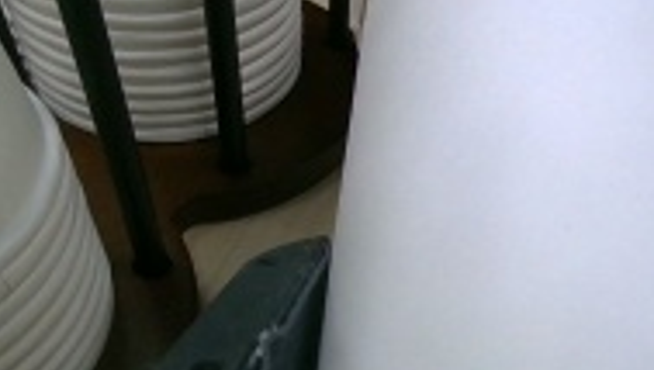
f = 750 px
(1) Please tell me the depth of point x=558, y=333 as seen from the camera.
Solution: About 59 millimetres from the camera.
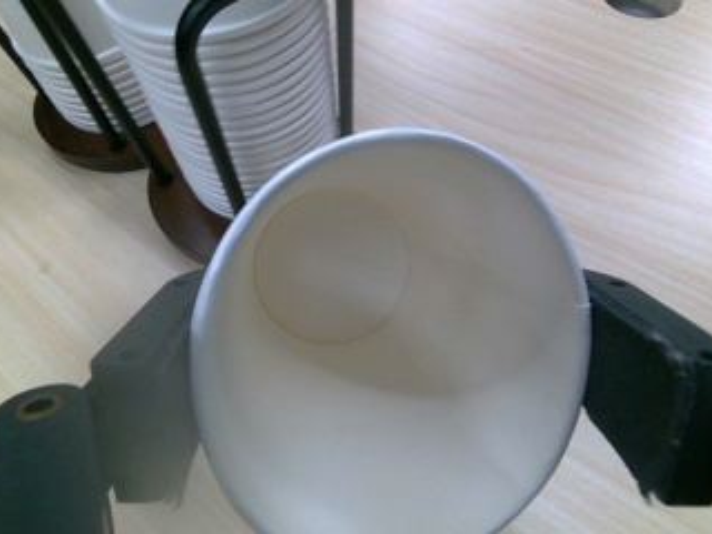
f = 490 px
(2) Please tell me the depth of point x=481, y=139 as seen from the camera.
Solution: About 260 millimetres from the camera.
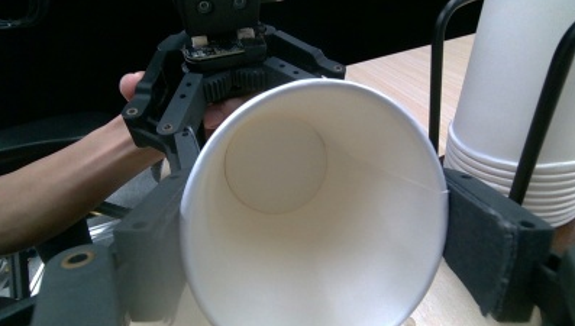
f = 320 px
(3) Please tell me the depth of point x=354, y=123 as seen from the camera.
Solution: About 92 millimetres from the camera.
